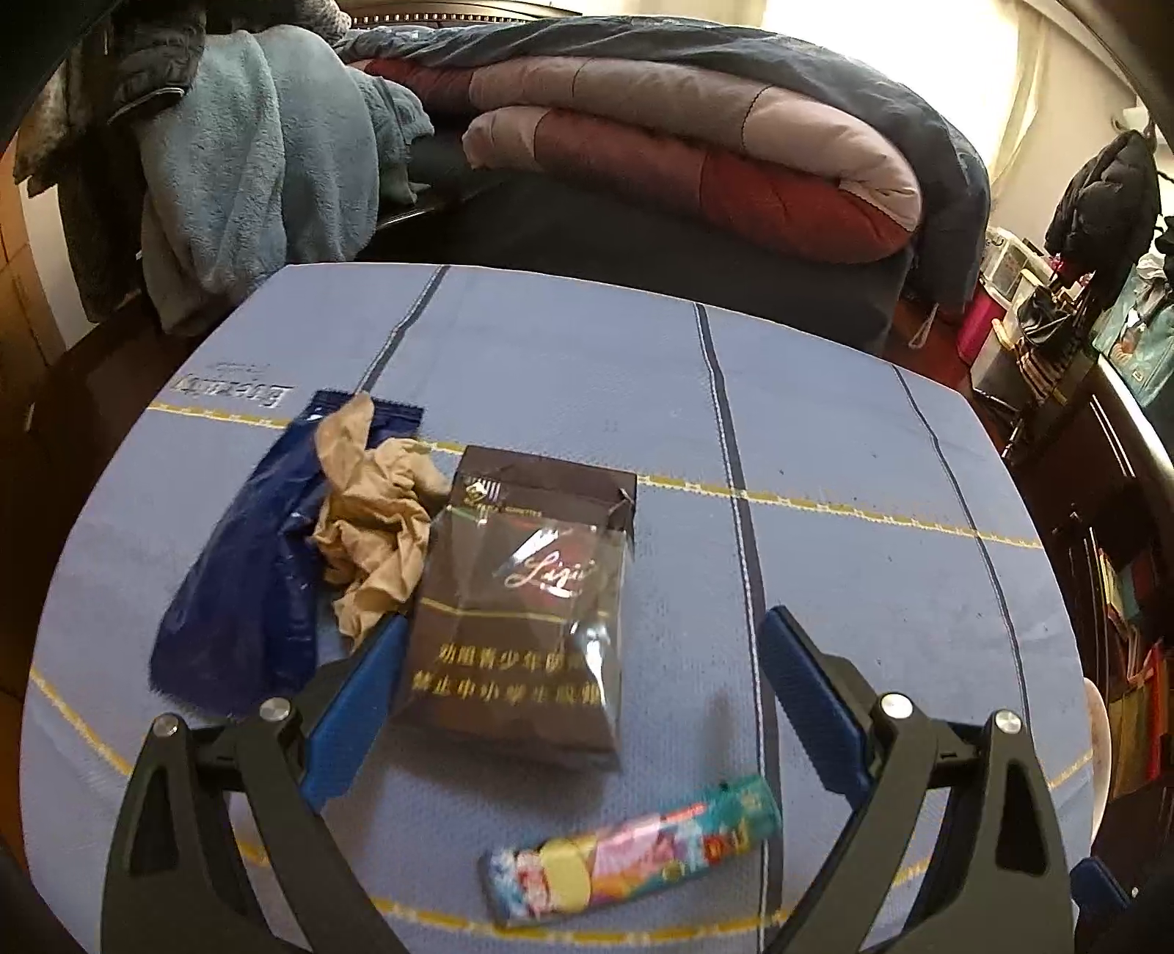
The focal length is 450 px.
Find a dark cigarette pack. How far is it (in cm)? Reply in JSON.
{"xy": [525, 602], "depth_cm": 10.4}
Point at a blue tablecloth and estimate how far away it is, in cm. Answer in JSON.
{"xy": [844, 588], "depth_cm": 15.3}
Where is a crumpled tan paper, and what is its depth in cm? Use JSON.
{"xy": [375, 514], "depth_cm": 11.1}
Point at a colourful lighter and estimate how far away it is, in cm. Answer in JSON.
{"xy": [632, 859], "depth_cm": 8.2}
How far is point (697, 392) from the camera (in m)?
0.21
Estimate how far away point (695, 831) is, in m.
0.09
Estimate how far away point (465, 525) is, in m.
0.12
